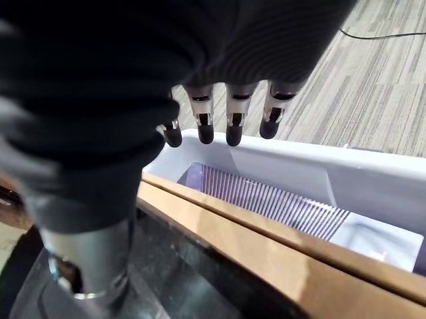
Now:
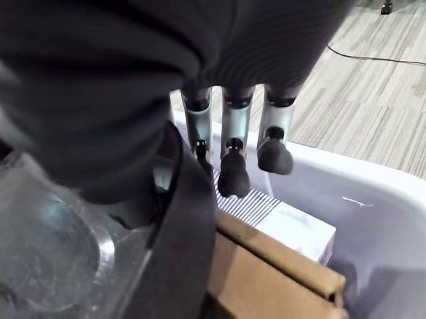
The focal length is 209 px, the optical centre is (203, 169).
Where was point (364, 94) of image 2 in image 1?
[395, 74]
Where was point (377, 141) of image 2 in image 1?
[420, 123]
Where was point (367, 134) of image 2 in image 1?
[408, 116]
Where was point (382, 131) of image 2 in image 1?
[424, 110]
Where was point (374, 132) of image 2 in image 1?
[415, 113]
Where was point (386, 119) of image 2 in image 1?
[425, 97]
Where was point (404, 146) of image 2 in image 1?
out of view
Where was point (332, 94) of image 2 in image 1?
[359, 81]
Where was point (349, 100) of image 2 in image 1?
[379, 83]
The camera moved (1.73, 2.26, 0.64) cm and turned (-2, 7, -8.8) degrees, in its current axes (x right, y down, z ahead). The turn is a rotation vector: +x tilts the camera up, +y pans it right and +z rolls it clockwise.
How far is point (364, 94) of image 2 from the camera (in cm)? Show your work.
Same point in image 1: (395, 74)
Lens distortion: small
Without the rotation = (395, 74) rotated by (2, -7, 8.8) degrees = (366, 101)
Shift in y = 101 - 94 = 7 px, too small to triangulate
Depth by eye ≈ 77.6 cm
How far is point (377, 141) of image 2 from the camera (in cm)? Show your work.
Same point in image 1: (420, 123)
Lens distortion: small
Without the rotation = (420, 123) rotated by (2, -7, 8.8) degrees = (378, 149)
Shift in y = 149 - 141 = 8 px, too small to triangulate
Depth by eye ≈ 66.9 cm
